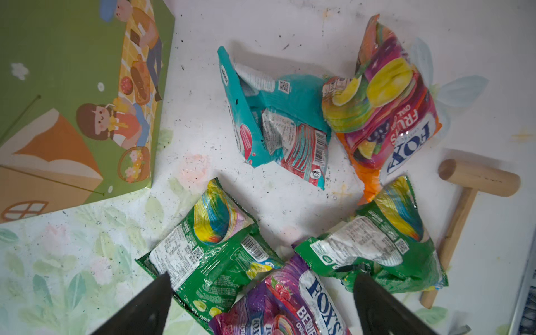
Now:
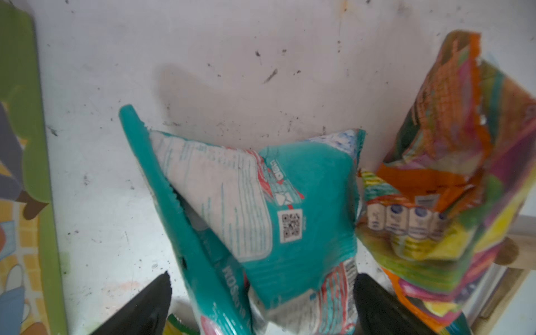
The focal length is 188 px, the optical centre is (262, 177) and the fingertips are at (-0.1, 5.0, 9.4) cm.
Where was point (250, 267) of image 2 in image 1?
[264, 92]
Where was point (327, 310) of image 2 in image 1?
[300, 139]
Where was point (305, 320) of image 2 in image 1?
[287, 131]
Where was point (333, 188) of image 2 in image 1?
[308, 85]
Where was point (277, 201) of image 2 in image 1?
[279, 78]
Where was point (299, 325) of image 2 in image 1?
[284, 130]
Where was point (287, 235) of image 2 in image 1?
[282, 88]
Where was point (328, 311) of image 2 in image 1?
[301, 141]
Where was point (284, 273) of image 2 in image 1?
[279, 101]
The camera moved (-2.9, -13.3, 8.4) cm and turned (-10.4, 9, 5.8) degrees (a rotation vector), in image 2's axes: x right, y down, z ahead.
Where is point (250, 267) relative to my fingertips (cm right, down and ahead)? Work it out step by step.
In image 1: (264, 92)
Lens distortion: small, but non-square pixels can throw off triangulation
Depth ≈ 7.1 cm
Right of the camera ≈ -0.4 cm
Down from the camera ≈ 3.2 cm
Offset = (right, down, depth) − fingertips = (-0.4, 3.2, 7.1) − (-0.1, 5.0, 9.4) = (-0.3, -1.8, -2.3) cm
Between the fingers? no
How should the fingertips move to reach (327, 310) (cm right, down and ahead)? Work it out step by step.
In image 1: (300, 139)
Lens distortion: small
Corrected for the turn = (300, 139) rotated by (10.4, -9, -5.8) degrees = (265, 100)
Shift in y = 100 − 310 = -210 px
Pixels from centre = 100 − 177 = -77 px
Depth = (focal length × move down − pixels from centre × move ahead) ÷ shift = (188 × (-13.3) − (-77) × 8.4) ÷ (-210) = (-2500.4 − (-646.8)) ÷ (-210) = -1853.6 ÷ (-210) = 8.8 cm
Right of the camera ≈ 3.0 cm
Down from the camera ≈ 5.8 cm
Offset = (right, down, depth) − fingertips = (3.0, 5.8, 8.8) − (-0.1, 5.0, 9.4) = (3.1, 0.8, -0.6) cm
Between the fingers? maybe
